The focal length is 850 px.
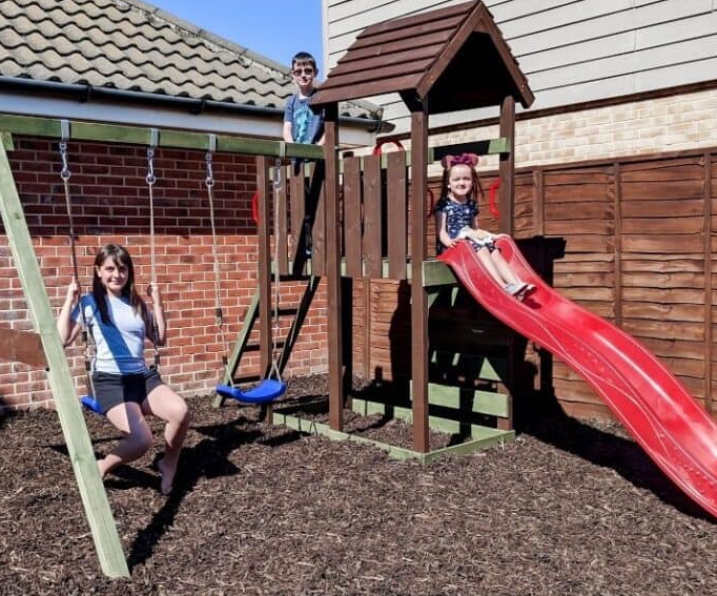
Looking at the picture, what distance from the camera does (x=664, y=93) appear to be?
6600 mm

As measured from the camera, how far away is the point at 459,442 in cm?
620

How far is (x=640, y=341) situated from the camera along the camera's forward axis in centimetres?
632

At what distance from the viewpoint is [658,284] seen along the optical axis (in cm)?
619

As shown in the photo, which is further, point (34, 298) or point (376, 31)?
point (376, 31)

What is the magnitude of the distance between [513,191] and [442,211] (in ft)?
1.71

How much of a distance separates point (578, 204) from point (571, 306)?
1.38 meters

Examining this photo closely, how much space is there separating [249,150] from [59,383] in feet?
7.55

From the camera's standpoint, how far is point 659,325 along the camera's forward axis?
6.20m

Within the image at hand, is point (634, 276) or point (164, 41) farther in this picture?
point (164, 41)

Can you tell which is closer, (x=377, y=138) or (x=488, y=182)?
(x=488, y=182)

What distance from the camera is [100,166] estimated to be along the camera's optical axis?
23.5 ft

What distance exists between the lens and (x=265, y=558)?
13.1 feet

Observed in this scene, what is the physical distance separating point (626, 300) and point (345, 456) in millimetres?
2436

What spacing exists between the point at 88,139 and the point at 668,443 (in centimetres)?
362

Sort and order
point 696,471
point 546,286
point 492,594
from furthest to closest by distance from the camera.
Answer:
point 546,286, point 696,471, point 492,594

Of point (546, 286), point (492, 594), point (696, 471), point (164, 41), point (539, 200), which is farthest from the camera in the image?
point (164, 41)

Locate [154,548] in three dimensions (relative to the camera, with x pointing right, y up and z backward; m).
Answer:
(-0.99, -1.21, -4.10)

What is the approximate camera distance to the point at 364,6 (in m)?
9.15

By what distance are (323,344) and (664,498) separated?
14.9ft

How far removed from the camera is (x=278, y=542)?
420 cm

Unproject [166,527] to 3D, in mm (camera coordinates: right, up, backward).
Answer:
(-988, -1180, -4383)

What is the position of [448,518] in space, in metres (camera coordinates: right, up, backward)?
(0.48, -1.17, -4.54)
